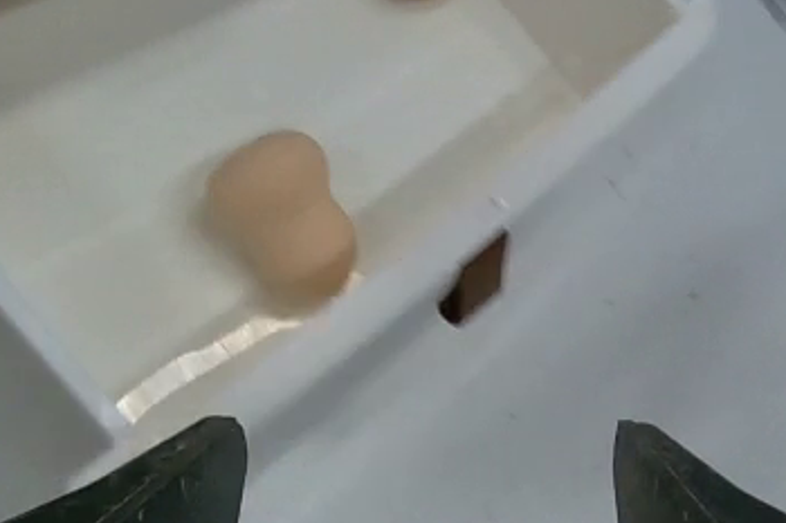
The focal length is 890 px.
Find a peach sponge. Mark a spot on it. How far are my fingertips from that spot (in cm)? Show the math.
Where the fingertips would meet: at (424, 440), depth ≈ 14.9 cm
Peach sponge: at (284, 214), depth ≈ 26.6 cm
Forward = object depth − fingertip depth = 26.6 − 14.9 = 11.7 cm
Right of the fingertips ≈ -4.7 cm
Down from the fingertips ≈ -5.5 cm
Straight-line distance = √(forward² + right² + down²) = √(11.7² + (-4.7)² + (-5.5)²) = 13.8 cm
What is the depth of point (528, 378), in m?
0.409
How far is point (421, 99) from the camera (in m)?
0.331
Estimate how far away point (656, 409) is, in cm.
42.9
